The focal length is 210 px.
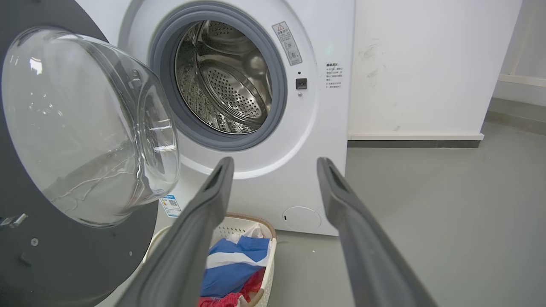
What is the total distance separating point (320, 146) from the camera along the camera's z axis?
0.479 metres

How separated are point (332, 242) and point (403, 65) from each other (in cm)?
76.2

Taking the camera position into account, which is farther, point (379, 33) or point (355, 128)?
point (355, 128)

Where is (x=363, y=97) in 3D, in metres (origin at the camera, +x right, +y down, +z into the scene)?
(0.424, -0.250, 0.962)

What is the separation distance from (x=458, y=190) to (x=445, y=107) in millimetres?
379

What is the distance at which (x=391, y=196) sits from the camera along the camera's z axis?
2.546 ft

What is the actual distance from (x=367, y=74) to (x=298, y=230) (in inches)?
28.14

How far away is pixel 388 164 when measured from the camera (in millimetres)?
940

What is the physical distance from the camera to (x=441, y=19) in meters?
0.748

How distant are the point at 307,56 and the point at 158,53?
34.1 centimetres

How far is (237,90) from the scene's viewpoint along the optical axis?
0.861 metres

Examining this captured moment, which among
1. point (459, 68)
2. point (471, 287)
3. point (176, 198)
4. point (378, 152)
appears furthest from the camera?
point (378, 152)

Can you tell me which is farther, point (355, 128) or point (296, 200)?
point (355, 128)

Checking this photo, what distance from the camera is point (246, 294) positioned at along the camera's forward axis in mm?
499

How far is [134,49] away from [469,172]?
1.217 metres

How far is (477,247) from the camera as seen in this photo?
562mm

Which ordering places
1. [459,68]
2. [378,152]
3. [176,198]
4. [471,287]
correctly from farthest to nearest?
[378,152]
[459,68]
[176,198]
[471,287]

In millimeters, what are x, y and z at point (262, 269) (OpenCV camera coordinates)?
(-20, 286, 508)

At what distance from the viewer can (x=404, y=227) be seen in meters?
0.655

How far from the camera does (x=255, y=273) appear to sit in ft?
1.654

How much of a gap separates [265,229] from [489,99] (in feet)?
3.490

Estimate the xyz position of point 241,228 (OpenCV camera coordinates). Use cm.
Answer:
(-8.4, 21.6, 59.3)
